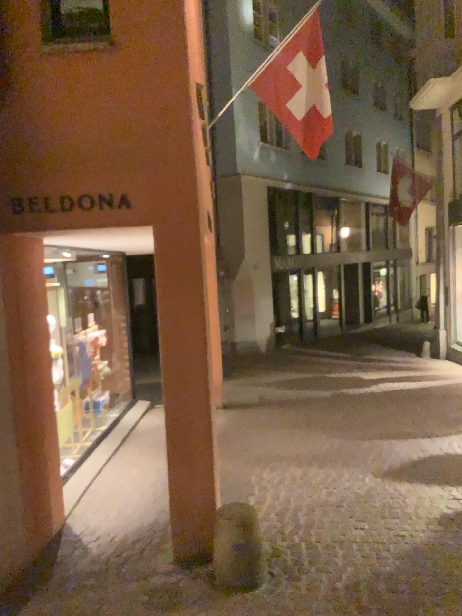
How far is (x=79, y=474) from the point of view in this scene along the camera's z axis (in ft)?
15.9

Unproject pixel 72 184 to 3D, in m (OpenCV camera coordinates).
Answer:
(-0.95, -0.74, 3.09)

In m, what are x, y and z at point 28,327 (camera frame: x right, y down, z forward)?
(-1.34, 0.13, 3.43)

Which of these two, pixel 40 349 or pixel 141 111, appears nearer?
pixel 141 111

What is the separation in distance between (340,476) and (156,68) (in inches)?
147

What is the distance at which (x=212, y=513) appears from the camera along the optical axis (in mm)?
3242

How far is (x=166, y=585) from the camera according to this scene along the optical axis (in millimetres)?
3059

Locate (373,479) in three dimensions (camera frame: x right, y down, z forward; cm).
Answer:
(129, 155, 471)

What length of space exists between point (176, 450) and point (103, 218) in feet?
4.89

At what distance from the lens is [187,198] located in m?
3.11

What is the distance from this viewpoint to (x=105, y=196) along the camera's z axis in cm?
310

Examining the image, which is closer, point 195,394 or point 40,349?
point 195,394

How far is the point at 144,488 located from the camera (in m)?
4.58

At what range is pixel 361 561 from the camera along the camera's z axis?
329cm

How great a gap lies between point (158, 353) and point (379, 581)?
6.11ft

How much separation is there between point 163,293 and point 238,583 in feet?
5.71

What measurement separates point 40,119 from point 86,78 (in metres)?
0.36

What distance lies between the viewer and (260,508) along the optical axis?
13.7 feet

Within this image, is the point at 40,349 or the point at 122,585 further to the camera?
the point at 40,349

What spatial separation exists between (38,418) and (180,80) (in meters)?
2.43

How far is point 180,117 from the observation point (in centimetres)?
307
